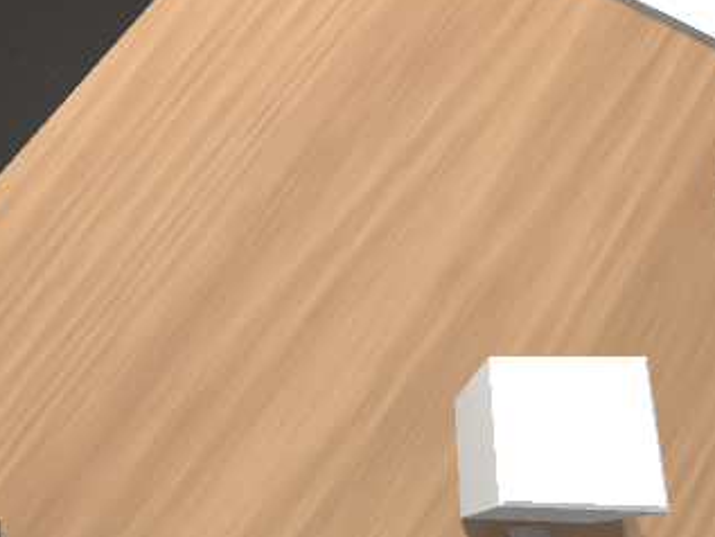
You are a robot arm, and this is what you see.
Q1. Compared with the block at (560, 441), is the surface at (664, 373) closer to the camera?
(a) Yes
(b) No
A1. (b) No

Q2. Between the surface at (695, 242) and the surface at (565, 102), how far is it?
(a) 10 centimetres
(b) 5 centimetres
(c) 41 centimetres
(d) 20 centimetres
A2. (b) 5 centimetres

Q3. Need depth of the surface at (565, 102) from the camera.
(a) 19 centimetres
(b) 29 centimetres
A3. (a) 19 centimetres

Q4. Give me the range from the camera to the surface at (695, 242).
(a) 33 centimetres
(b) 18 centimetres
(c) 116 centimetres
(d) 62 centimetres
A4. (b) 18 centimetres

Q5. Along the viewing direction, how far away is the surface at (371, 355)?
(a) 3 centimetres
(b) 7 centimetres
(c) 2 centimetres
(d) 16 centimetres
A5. (d) 16 centimetres

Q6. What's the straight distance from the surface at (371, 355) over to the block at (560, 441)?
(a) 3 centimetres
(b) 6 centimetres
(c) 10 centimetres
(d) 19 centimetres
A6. (b) 6 centimetres

